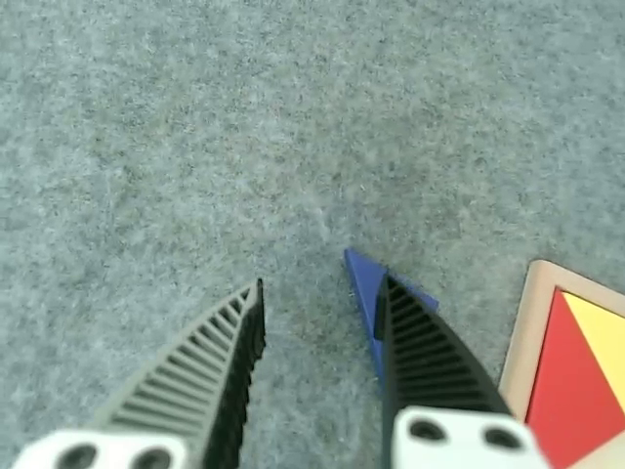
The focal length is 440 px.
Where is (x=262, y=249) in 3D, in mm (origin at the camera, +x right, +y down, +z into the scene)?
(-22, 6, 198)

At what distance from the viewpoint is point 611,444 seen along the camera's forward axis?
20.1 cm

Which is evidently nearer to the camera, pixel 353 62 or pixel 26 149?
pixel 26 149

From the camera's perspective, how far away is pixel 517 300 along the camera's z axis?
0.215 meters

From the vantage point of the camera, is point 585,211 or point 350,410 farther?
point 585,211

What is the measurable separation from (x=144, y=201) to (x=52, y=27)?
97 millimetres

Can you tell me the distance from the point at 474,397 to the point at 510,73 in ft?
0.732

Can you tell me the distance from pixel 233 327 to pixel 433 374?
4.6cm

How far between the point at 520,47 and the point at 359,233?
0.507ft

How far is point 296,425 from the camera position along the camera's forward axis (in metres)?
0.182

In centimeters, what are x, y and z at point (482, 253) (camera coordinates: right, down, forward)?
(8.5, 0.9, 21.9)

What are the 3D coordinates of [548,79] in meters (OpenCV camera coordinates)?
(0.137, -0.090, 0.256)

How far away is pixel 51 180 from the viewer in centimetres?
18.9

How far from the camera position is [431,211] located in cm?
22.0

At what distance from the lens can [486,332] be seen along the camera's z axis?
0.208 meters

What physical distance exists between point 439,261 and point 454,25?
0.458 feet

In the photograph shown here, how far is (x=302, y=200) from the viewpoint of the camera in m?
0.208

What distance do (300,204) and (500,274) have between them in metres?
0.104

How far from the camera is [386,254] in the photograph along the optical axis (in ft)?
0.686

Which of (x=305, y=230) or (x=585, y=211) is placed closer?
(x=305, y=230)

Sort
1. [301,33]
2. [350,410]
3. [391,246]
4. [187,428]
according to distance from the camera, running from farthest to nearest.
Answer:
[301,33]
[391,246]
[350,410]
[187,428]

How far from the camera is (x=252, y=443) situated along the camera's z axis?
177 mm

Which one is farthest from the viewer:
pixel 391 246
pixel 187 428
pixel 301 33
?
pixel 301 33
